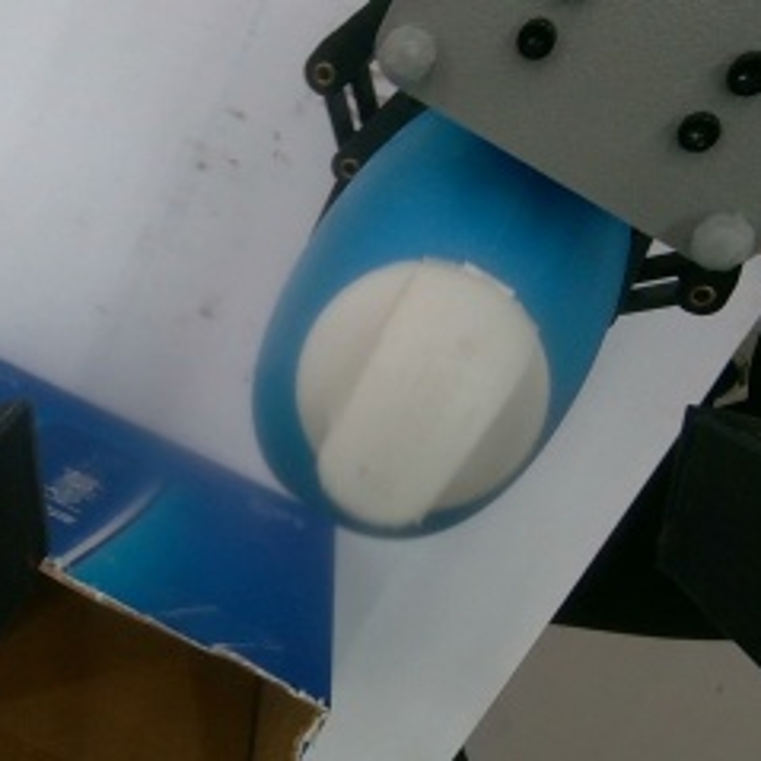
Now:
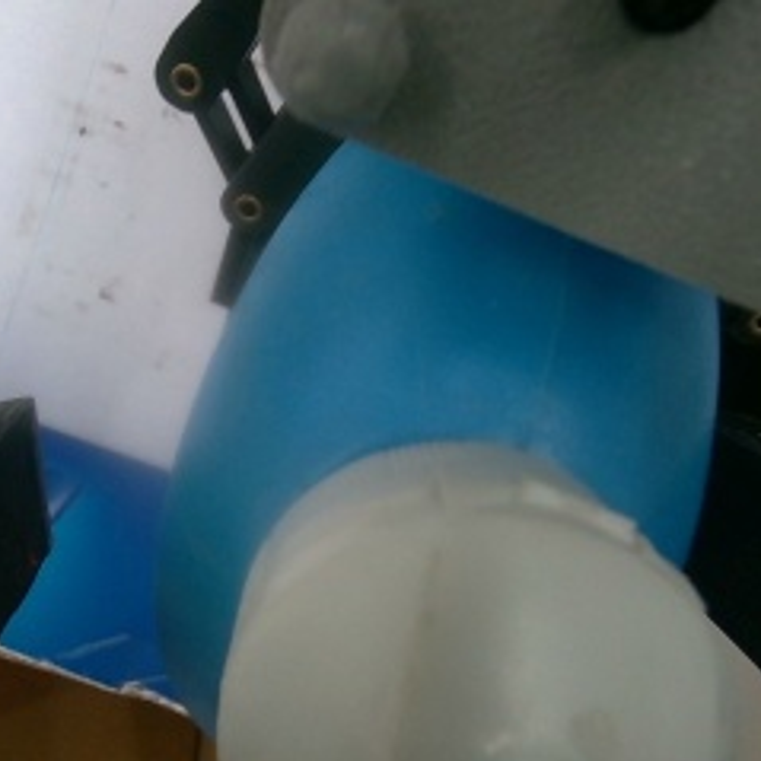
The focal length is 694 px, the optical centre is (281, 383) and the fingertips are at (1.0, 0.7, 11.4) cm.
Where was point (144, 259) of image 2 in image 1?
[242, 282]
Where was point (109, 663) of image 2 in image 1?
[203, 626]
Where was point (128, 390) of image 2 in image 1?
[217, 398]
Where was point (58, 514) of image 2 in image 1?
[152, 499]
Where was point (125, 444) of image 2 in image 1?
[205, 445]
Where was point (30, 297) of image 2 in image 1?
[138, 309]
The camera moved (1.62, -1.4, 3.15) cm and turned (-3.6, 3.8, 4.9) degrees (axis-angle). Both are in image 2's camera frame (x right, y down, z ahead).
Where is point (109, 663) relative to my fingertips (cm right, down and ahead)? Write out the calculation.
Match in image 1: (203, 626)
Lens distortion: small
With the camera's turn undone = (203, 626) rotated by (3.6, -3.8, -4.9) degrees = (177, 588)
Shift in y = 588 - 663 = -75 px
Pixels from centre = 588 - 383 = 205 px
Depth = (focal length · move down - pixels from centre · move ahead) / shift = (694 · (-1.4) - 205 · 3.15) / (-75) = (-971.6 - 645.75) / (-75) = -1617.35 / (-75) = 21.6 cm
Right of the camera = (x - centre x) · depth / focal length = (109 - 281) · 21.6 / 694 = -5.4 cm
Down from the camera = (y - centre y) · depth / focal length = (663 - 383) · 21.6 / 694 = 8.7 cm
From the fingertips = (right, down, depth) - fingertips = (-5.4, 8.7, 21.6) - (1.0, 0.7, 11.4) = (-6.4, 8.0, 10.2) cm
Would the fingertips close on that exact spot? no
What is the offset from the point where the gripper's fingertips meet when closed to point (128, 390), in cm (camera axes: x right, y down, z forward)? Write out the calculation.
Match in image 1: (217, 398)
Lens distortion: small
With the camera's turn undone = (217, 398) rotated by (3.6, -3.8, -4.9) degrees = (170, 362)
Shift in x = 170 - 128 = 42 px
Pixels from centre = 170 - 281 = -111 px
Depth = (focal length · move right - pixels from centre · move ahead) / shift = (694 · 1.62 - (-111) · 3.15) / 42 = (1124.28 - (-349.65)) / 42 = 1473.93 / 42 = 35.1 cm
Right of the camera = (x - centre x) · depth / focal length = (128 - 281) · 35.1 / 694 = -7.7 cm
Down from the camera = (y - centre y) · depth / focal length = (390 - 383) · 35.1 / 694 = 0.4 cm
From the fingertips = (right, down, depth) - fingertips = (-7.7, 0.4, 35.1) - (1.0, 0.7, 11.4) = (-8.7, -0.3, 23.7) cm
Would the fingertips close on that exact spot? no
